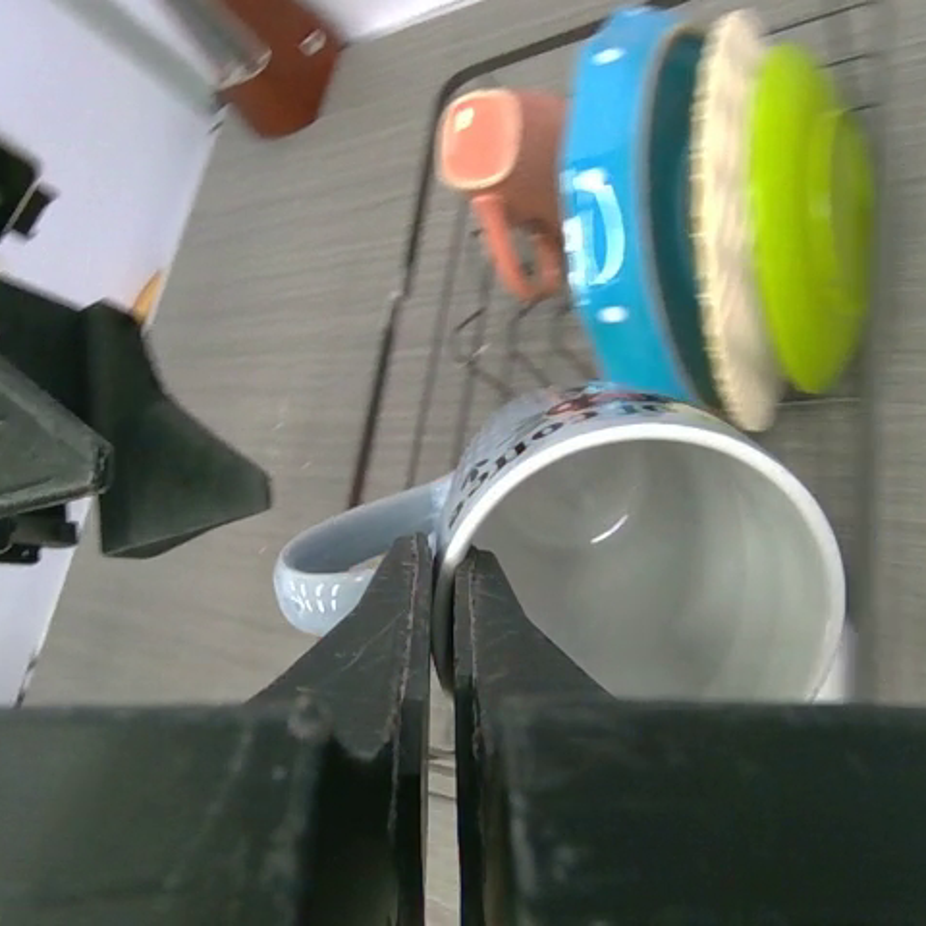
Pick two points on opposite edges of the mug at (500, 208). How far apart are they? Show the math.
Real span ~ 9.7 cm
Opposite edges: (499, 280), (502, 89)
Apparent span = sqrt((502 - 499)**2 + (280 - 89)**2) = 191 px
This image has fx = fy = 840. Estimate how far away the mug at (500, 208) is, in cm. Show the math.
Depth = focal length * real span / apparent span = 840 * 9.7 / 191 = 42.7 cm
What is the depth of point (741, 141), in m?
0.302
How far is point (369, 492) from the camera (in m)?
0.590
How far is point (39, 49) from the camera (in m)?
0.817
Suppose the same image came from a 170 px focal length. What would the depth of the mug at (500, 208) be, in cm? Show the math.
Depth = focal length * real span / apparent span = 170 * 9.7 / 191 = 8.6 cm
